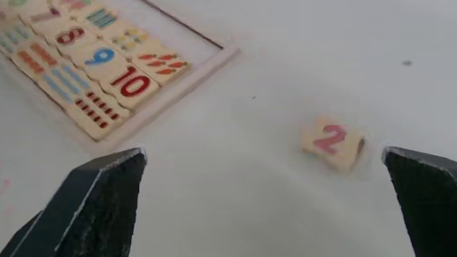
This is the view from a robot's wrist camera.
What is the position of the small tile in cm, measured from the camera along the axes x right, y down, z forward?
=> (6.3, 0.3, 20.6)
